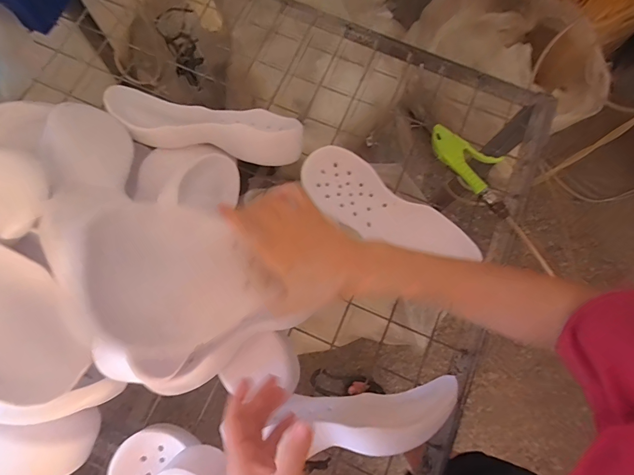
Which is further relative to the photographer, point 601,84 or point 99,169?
point 601,84

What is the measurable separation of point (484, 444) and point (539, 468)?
0.190m

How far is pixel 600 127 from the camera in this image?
113.2cm

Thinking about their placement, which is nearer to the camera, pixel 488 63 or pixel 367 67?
pixel 367 67

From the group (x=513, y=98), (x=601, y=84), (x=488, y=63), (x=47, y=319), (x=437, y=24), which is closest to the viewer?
(x=47, y=319)

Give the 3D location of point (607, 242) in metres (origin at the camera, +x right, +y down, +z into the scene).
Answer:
(1.182, 0.021, 1.474)

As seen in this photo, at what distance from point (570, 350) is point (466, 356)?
25.2 centimetres

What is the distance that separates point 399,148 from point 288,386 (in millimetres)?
1092

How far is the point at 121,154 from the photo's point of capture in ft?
1.643

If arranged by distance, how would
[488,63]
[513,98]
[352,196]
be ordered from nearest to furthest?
[352,196]
[513,98]
[488,63]

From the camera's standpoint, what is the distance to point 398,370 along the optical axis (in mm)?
1247

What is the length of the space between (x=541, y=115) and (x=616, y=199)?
3.506ft

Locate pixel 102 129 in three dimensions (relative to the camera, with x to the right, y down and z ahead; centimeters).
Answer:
(-29.4, -14.8, 49.7)

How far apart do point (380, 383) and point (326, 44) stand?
1.049 m

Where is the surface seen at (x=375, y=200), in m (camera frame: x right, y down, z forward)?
(0.090, -0.058, 0.556)

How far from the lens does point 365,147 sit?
4.718ft

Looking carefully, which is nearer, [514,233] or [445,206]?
[514,233]

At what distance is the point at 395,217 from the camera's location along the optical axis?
54.9cm

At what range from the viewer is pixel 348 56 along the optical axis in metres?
0.664

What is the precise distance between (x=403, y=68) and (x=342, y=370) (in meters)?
0.946

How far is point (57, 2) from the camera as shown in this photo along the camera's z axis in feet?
2.151

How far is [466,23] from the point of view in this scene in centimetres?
142.9

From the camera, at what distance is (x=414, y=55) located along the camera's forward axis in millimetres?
667
